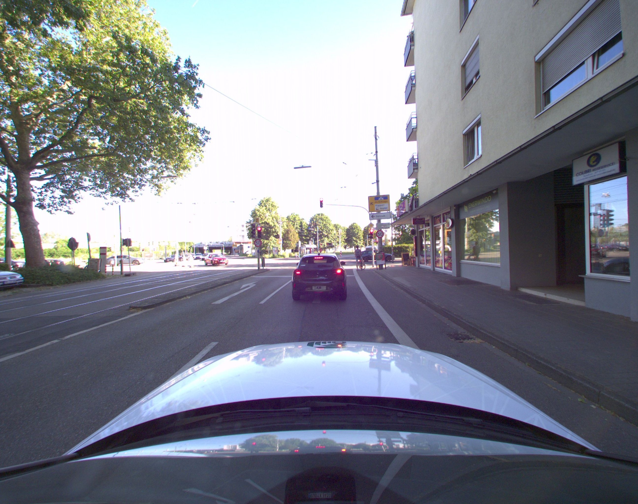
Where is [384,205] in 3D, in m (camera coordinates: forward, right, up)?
(17.41, 4.43, 3.23)

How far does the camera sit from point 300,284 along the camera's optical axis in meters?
7.16

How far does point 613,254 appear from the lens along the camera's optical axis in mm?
4444

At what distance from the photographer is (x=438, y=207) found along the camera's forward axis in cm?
1114

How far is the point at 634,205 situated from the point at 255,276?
46.7 feet

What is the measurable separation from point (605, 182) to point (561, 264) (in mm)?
3113

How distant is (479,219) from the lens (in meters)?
9.93

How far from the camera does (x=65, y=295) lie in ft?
30.1

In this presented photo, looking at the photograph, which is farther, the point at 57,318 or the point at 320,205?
the point at 320,205

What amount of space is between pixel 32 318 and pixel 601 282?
12.5 m

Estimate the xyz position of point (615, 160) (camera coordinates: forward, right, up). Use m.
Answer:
(4.19, 5.12, 1.56)

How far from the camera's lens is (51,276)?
1339cm

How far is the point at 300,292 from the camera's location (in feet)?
23.3

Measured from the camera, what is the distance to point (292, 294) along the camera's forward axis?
23.7 ft

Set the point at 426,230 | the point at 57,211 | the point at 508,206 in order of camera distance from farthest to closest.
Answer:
the point at 57,211, the point at 426,230, the point at 508,206

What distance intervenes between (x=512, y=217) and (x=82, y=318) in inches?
455

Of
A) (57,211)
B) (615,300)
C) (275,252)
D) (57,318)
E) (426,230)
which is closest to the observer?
(615,300)

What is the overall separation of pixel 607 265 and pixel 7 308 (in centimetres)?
1534

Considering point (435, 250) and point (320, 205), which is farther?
point (320, 205)

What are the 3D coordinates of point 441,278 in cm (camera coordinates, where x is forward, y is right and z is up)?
(1005, 497, -117)

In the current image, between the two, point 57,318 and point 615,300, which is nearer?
point 615,300

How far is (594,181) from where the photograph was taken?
4.72 m

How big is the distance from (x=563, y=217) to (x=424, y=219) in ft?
26.8
